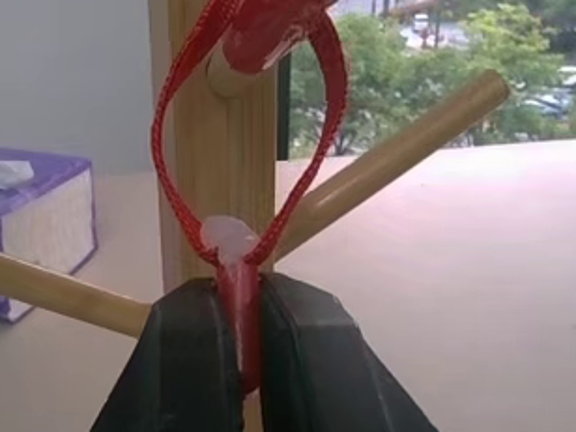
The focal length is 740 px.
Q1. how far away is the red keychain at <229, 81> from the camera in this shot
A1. 12.6 centimeters

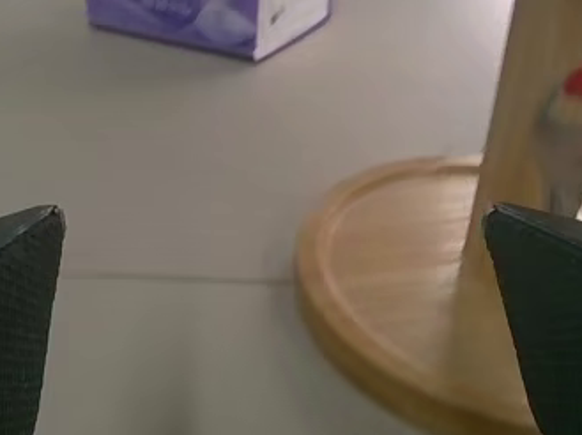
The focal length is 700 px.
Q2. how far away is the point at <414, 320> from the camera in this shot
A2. 19.3 centimeters

